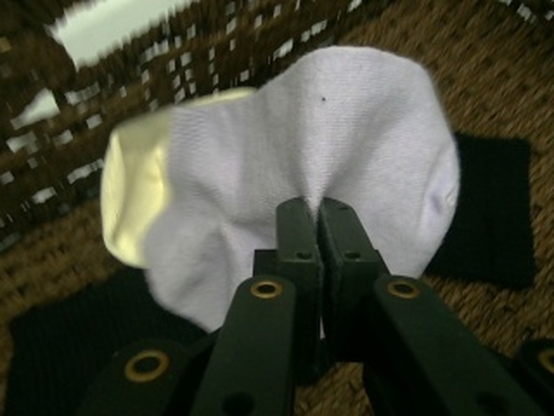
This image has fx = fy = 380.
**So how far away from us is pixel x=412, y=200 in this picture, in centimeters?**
About 12.8 cm.

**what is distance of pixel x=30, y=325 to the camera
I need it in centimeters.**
About 15.5 cm.

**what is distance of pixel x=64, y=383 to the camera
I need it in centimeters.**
About 15.1 cm.

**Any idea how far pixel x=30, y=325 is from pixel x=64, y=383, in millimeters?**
About 29 mm.

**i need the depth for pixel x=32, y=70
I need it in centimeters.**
About 12.9 cm.

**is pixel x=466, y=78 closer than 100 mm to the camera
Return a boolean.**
False

